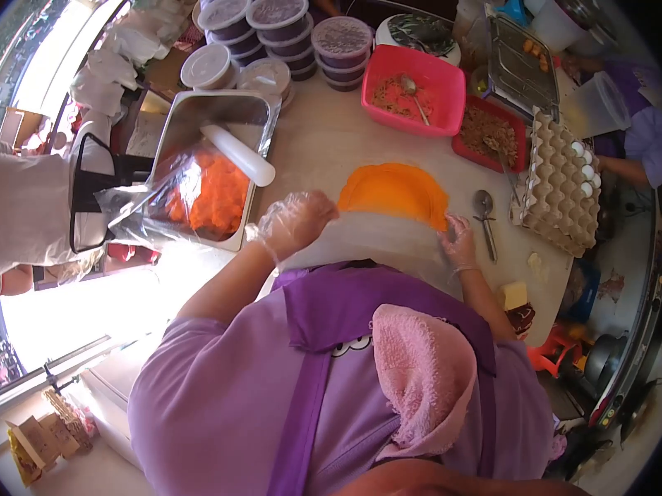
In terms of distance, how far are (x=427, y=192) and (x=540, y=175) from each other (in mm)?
295

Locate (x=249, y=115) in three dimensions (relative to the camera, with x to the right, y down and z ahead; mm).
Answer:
(-170, -285, 469)

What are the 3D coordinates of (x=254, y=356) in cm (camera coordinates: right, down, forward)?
(-5.8, 8.3, 17.7)

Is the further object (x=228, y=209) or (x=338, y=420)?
(x=228, y=209)

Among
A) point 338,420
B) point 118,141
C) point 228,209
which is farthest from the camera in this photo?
point 118,141

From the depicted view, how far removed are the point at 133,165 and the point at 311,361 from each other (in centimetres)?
87.8

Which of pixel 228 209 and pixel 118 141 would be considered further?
pixel 118 141

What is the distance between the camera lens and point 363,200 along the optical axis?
56.3 centimetres

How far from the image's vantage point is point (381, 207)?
1.847ft

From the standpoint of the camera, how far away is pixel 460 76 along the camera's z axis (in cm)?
40.9

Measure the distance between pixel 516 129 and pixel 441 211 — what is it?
0.335m

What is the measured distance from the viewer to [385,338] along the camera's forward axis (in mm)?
165

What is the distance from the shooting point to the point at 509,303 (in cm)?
51.0

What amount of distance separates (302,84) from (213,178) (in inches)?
13.30

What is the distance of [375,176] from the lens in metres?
0.564

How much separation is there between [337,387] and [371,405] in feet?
0.089

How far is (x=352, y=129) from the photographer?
55.8 cm

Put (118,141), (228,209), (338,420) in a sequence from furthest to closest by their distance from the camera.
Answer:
(118,141) > (228,209) > (338,420)

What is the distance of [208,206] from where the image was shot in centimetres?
43.7

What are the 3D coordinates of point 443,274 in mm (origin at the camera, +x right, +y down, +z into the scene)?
(259, 58, 540)

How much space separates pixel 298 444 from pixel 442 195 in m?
0.570

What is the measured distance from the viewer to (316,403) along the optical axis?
14.5 cm
